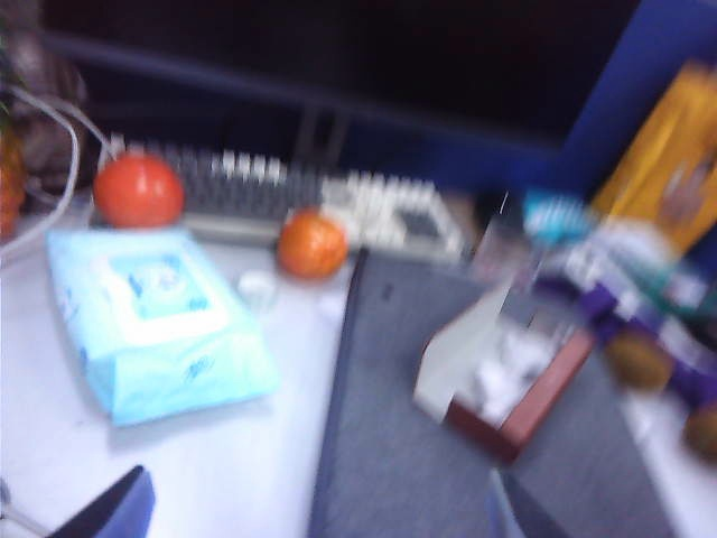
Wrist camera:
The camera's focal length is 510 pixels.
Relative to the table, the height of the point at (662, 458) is zero centimetres.
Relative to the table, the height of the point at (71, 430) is zero centimetres.
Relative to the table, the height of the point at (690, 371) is four centimetres.
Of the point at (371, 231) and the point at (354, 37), the point at (354, 37) is higher.
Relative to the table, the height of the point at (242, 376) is three centimetres.
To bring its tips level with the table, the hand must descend twenty-three centimetres.
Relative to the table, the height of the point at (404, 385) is two centimetres.
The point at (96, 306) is four centimetres above the table.
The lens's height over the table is thirty-one centimetres.
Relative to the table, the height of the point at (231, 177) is four centimetres.
